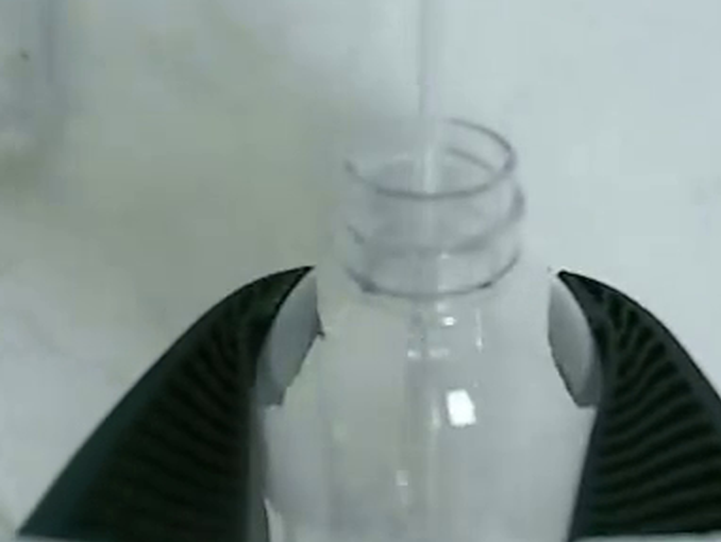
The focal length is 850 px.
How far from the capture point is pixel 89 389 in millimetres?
166

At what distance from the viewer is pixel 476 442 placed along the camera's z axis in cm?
16.8

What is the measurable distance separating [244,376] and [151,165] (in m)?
0.052

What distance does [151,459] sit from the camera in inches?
3.86

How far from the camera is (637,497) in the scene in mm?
89

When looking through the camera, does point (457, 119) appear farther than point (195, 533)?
Yes

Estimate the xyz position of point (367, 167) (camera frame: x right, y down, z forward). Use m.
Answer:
(0.001, -0.018, 0.145)

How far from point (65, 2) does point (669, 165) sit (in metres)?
0.102

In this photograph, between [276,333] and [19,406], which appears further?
[19,406]

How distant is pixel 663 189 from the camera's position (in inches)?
5.59

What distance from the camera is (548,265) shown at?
14.9 centimetres

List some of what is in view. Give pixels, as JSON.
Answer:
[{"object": "clear open bottle", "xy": [433, 208]}]

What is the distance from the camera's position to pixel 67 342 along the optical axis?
163mm

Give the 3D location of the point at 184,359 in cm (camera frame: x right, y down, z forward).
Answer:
(-2.2, 1.1, 11.2)

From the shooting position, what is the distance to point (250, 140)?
145mm

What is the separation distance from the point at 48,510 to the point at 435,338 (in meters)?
0.082
